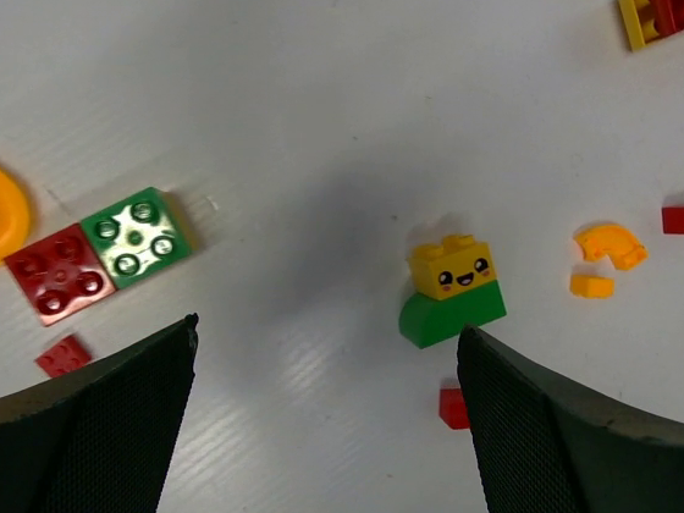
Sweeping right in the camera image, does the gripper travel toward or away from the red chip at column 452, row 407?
toward
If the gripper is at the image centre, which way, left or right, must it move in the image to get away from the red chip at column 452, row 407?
left
